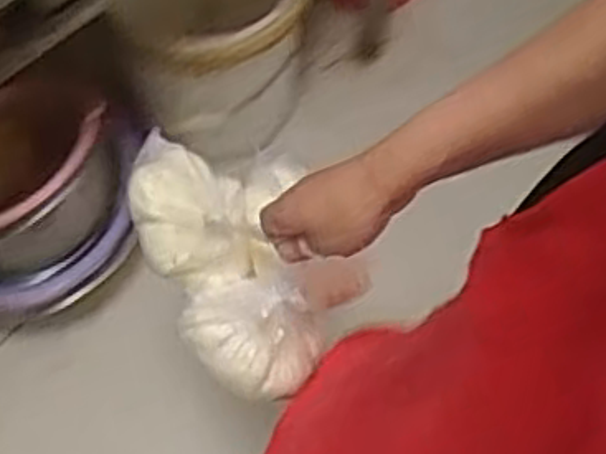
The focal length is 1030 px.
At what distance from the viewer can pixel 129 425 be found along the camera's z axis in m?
1.50

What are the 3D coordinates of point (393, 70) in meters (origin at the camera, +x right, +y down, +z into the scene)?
(0.156, -0.270, 1.791)

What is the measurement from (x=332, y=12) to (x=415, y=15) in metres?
0.17

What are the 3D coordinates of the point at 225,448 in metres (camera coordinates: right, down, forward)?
(-0.114, 0.324, 1.491)

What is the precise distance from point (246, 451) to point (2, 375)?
1.248 ft

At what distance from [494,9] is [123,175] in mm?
804

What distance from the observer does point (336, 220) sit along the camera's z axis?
671 mm

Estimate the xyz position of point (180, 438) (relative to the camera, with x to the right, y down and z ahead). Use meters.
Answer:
(-0.180, 0.311, 1.496)

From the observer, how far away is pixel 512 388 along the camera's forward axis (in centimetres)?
36.7

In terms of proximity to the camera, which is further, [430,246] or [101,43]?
[101,43]

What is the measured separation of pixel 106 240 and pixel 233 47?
320 mm

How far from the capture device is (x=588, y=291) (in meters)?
0.33

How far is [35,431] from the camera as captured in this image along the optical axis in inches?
58.51

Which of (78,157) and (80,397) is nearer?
(78,157)

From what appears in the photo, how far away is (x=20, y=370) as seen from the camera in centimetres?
150.3

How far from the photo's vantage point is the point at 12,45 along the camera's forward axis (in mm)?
1059

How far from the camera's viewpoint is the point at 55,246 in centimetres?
137.5

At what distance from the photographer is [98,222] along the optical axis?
139.4cm

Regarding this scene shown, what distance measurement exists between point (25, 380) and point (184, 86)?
1.623 feet

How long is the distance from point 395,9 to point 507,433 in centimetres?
146.0

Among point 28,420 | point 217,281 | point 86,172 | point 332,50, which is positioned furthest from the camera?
point 332,50

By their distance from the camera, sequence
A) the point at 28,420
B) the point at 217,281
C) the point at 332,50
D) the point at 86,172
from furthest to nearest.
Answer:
the point at 332,50, the point at 28,420, the point at 86,172, the point at 217,281

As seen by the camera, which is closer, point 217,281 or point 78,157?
point 217,281
